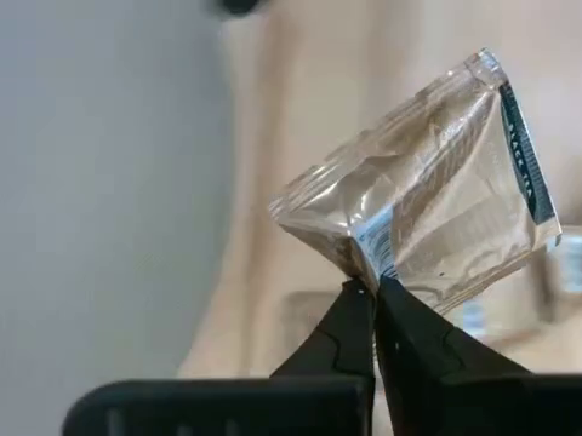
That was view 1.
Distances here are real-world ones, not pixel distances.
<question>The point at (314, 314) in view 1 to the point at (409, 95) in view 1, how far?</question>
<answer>109mm</answer>
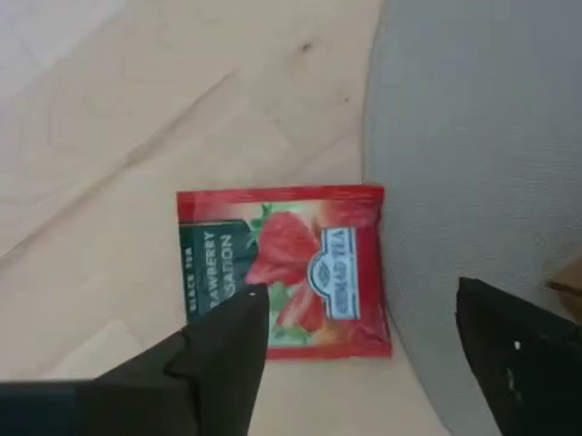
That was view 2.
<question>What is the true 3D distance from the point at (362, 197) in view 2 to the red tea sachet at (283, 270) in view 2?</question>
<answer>38mm</answer>
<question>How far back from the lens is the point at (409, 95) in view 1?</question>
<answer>181mm</answer>
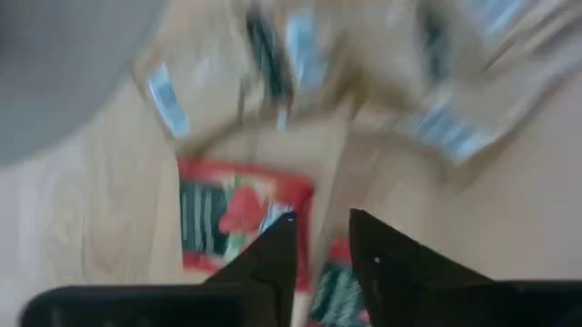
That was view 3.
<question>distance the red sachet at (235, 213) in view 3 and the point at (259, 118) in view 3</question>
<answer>53mm</answer>
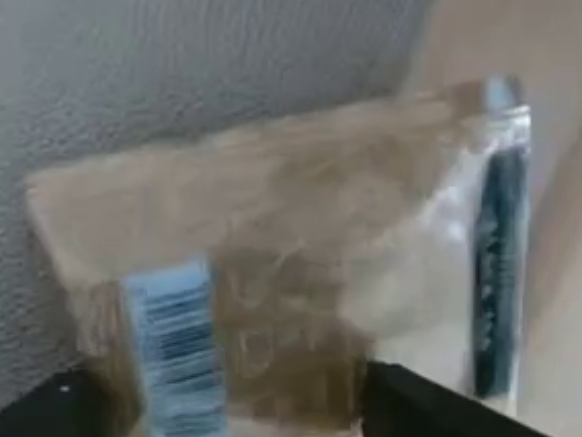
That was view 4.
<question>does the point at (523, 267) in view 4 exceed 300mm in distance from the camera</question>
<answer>Nope</answer>
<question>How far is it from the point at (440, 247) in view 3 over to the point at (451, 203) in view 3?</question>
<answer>23mm</answer>
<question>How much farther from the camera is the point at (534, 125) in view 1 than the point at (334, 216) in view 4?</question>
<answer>98mm</answer>
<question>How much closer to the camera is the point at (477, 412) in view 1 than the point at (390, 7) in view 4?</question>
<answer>72mm</answer>
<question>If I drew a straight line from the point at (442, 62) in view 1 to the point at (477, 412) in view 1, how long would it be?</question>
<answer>181mm</answer>
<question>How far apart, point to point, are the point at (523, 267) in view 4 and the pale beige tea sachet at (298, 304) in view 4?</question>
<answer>41mm</answer>
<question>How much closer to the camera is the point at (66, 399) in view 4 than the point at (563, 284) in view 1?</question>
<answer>116mm</answer>
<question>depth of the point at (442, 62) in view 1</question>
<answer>185mm</answer>
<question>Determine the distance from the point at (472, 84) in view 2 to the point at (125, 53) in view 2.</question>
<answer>130mm</answer>
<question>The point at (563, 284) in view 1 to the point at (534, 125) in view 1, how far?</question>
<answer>89mm</answer>
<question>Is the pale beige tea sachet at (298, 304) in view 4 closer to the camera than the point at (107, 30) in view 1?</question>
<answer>Yep</answer>
